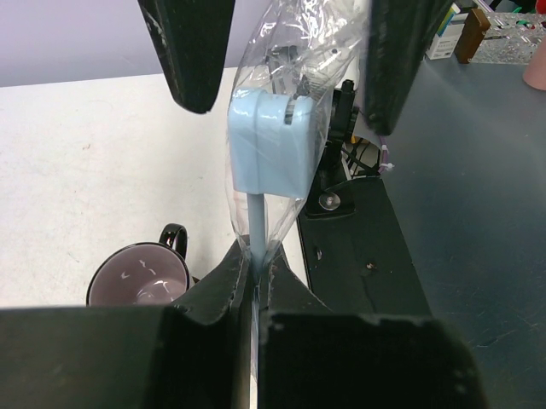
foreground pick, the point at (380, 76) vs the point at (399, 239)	The point at (380, 76).
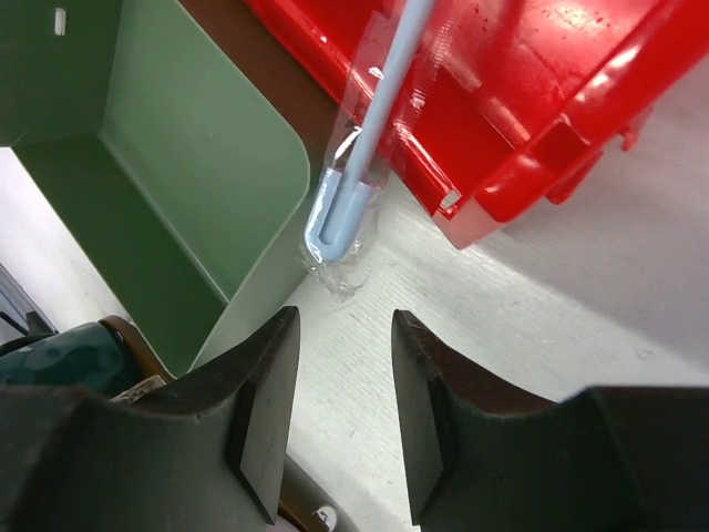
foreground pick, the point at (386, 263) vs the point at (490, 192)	The point at (490, 192).
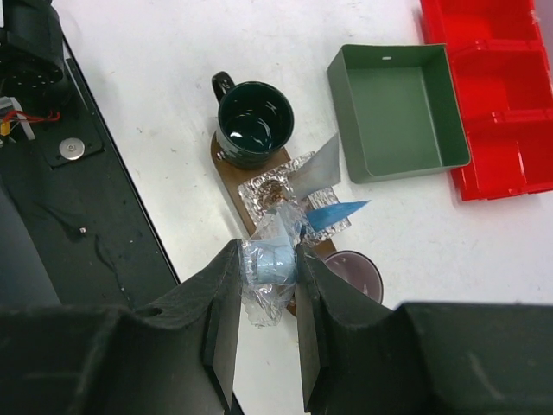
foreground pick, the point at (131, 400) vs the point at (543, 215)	The point at (131, 400).
